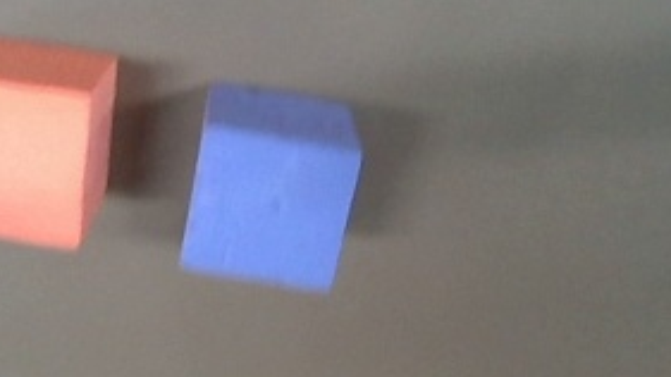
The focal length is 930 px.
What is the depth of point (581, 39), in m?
0.378
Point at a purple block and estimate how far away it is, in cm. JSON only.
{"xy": [278, 165], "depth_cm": 34.3}
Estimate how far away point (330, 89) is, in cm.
39.1
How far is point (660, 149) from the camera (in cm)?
39.4
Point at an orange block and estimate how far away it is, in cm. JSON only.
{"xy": [17, 110], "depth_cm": 33.9}
